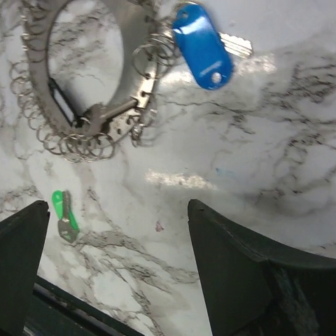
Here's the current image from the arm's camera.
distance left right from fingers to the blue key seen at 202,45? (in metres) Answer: The sideways correction needed to align the end effector with the blue key seen at 202,45 is 0.048 metres to the right.
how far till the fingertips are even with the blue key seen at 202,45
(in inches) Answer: Ignoring sideways offset, the blue key seen at 202,45 is ahead of the fingertips along the gripper's axis by 2.7 inches.
